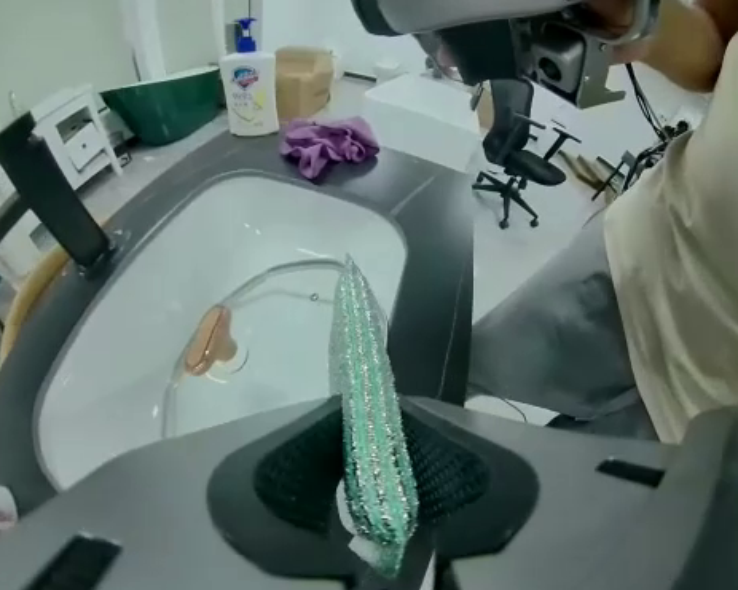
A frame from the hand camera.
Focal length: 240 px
What's the z-distance of the surface at column 225, row 268 from the camera, in centimeters? Just the number.
=> 27.6
What's the z-distance of the surface at column 246, row 78 from the camera, in centimeters? Just the number.
=> 26.9
What's the z-distance of the surface at column 370, row 185 from the camera, in centimeters? Just the number.
=> 33.2
